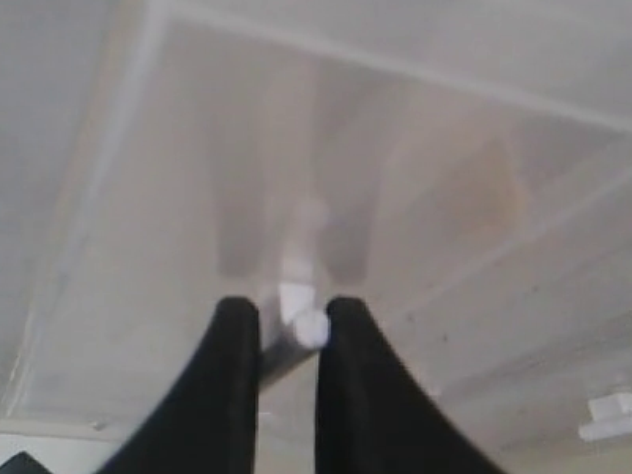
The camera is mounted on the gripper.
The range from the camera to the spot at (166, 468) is 75 millimeters.
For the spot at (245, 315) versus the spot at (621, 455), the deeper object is the spot at (621, 455).
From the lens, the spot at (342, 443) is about 93 millimeters away.
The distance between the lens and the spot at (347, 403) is 91 millimeters.
